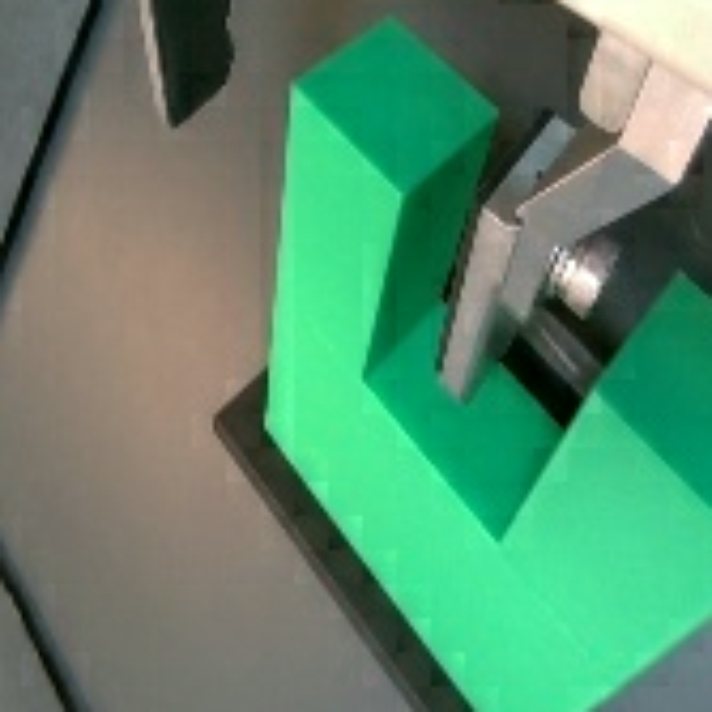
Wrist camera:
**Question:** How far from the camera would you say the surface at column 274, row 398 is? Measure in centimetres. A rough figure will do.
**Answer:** The estimated depth of the surface at column 274, row 398 from the camera is 20 cm.

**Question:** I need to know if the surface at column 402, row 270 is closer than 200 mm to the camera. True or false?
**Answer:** true

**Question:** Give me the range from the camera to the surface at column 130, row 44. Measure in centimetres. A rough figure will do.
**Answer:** The distance between the lens and the surface at column 130, row 44 is 27 cm.

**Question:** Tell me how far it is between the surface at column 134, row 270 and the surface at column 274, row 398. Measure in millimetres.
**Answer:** From the surface at column 134, row 270 to the surface at column 274, row 398 it is 108 mm.

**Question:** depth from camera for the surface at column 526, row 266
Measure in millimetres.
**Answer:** The surface at column 526, row 266 sits 115 mm from the camera.

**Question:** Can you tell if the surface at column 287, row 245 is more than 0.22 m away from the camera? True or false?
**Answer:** false

